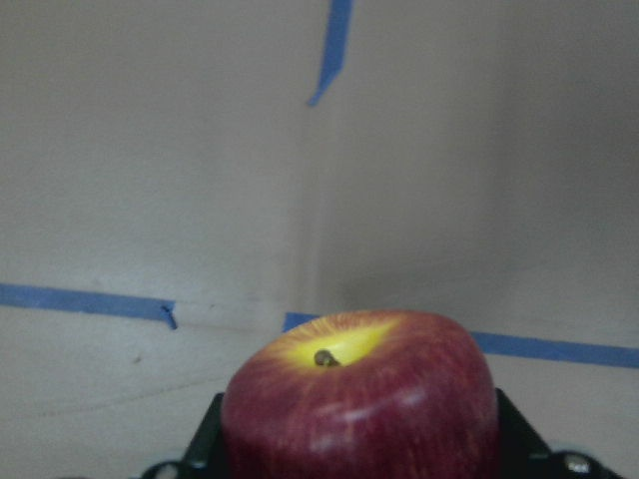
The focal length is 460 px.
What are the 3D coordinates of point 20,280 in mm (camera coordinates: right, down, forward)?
(-141, 19, 217)

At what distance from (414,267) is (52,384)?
18.3 centimetres

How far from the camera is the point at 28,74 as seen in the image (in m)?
0.210

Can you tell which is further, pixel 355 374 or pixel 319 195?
pixel 319 195

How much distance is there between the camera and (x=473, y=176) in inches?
8.75

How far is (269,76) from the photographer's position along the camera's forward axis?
0.214 metres

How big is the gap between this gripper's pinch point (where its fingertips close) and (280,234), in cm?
9.1

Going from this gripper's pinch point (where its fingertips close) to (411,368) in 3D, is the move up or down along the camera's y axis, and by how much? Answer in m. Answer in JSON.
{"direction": "up", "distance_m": 0.023}

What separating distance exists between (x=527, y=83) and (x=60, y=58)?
0.711 feet

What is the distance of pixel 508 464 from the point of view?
4.86 inches

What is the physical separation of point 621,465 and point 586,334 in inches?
2.90

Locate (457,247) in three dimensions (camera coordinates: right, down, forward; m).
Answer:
(0.066, 0.004, 0.225)

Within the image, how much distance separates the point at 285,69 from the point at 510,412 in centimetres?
16.8

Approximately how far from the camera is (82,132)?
21.3cm

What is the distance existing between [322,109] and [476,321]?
127mm

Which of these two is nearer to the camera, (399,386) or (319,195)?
(399,386)

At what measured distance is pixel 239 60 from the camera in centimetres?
21.3

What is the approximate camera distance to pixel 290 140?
21.7 cm

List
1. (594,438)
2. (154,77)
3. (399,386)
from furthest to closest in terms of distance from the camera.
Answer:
(594,438)
(154,77)
(399,386)

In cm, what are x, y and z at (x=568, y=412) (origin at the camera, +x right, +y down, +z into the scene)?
(12.5, 8.8, 23.5)

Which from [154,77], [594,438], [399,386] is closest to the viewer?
[399,386]

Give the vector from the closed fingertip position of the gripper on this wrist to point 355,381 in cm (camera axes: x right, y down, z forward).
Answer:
(-0.3, -2.0, -3.7)

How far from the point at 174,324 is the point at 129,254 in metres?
0.039

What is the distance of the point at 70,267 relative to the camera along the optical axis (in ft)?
0.713

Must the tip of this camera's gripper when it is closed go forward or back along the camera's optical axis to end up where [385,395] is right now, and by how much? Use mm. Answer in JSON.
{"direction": "back", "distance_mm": 42}

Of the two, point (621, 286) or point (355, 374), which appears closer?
point (355, 374)

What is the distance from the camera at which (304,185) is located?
219mm
